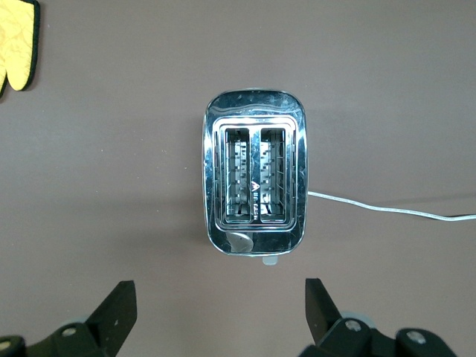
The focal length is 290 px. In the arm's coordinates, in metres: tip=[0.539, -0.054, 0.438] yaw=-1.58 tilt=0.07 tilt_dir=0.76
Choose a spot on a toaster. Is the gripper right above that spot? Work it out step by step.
Toaster: pixel (254, 178)
Spot straight below the gripper: (239, 205)
Gap right in the image ≈ 0.024 m
Gap up in the image ≈ 0.042 m
Image right, in the arm's axes = (cos(yaw), sin(yaw)) = (cos(-1.58), sin(-1.58)) = (-0.009, -1.000)
Image up, in the arm's axes = (-sin(yaw), cos(yaw)) = (1.000, -0.009)
Move = gap right * image right + gap up * image up = 0.024 * (-0.009, -1.000) + 0.042 * (1.000, -0.009) = (0.042, -0.024) m
New position = tip + move = (0.539, -0.054) + (0.042, -0.024) = (0.581, -0.078) m
Distance to move = sqrt(0.042^2 + (-0.024)^2) = 0.048 m
Lined up (within 0.02 m)? 0.048 >= 0.02, so no
